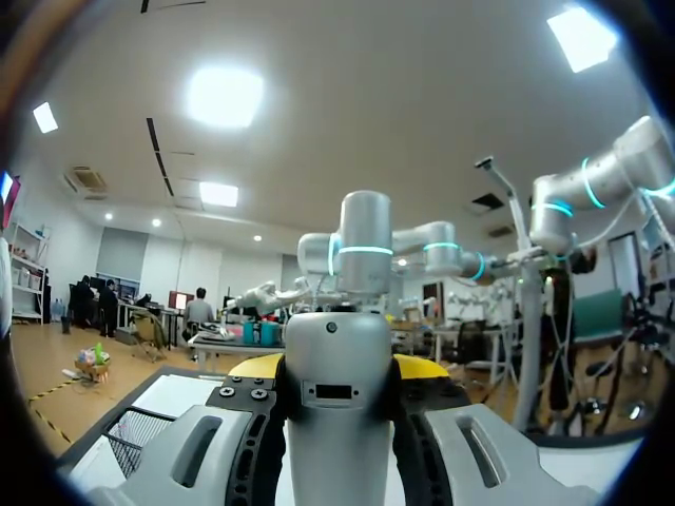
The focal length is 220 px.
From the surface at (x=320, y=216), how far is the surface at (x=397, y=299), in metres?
2.723 metres.
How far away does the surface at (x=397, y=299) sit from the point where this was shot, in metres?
5.098 metres.
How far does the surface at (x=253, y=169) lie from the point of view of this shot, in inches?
95.5 inches.
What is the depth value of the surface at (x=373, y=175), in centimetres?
259.0 centimetres.
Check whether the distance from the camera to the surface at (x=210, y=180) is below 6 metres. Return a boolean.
True
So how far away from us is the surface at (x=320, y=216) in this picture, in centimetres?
372.7 centimetres.
